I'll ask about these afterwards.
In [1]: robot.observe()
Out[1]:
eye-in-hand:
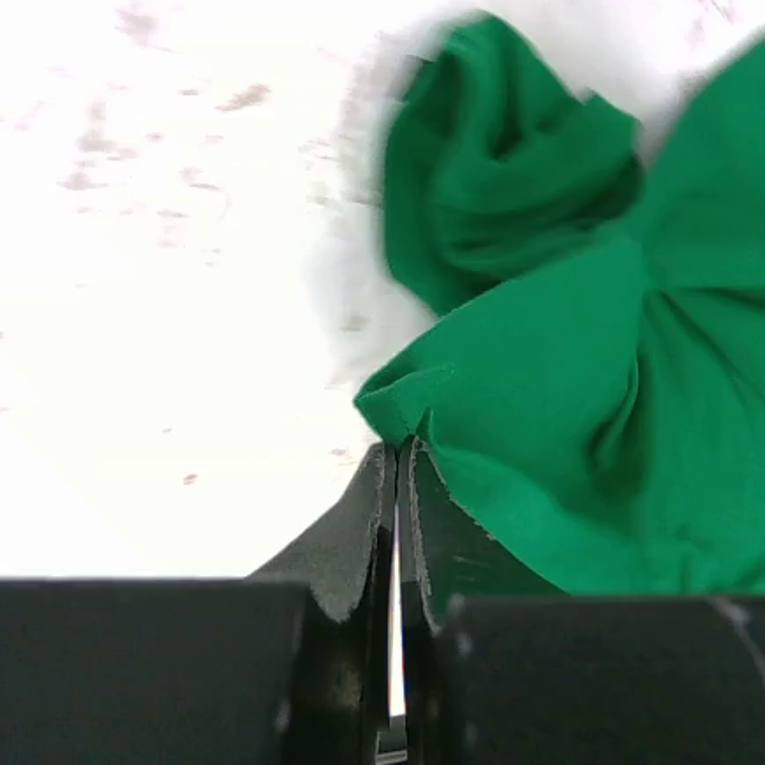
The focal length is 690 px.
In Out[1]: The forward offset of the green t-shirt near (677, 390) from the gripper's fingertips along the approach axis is 11.7 centimetres.
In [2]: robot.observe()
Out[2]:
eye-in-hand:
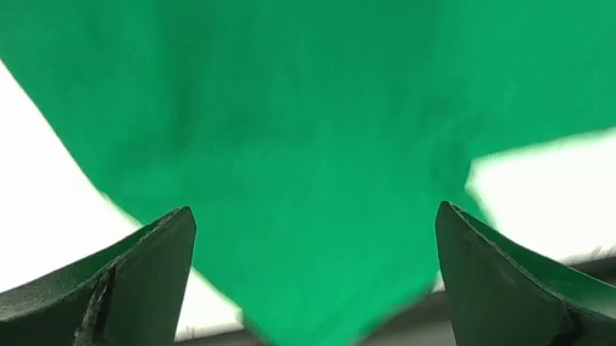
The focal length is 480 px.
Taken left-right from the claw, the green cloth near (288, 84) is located 1.3 centimetres left.
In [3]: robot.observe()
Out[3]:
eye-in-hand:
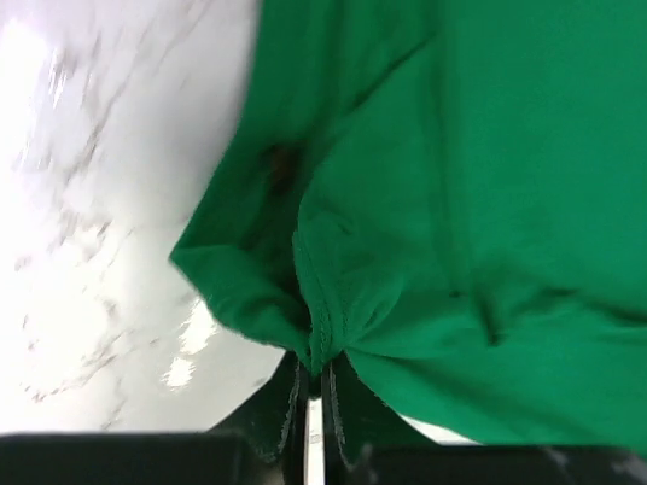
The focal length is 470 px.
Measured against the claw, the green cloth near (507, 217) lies right.
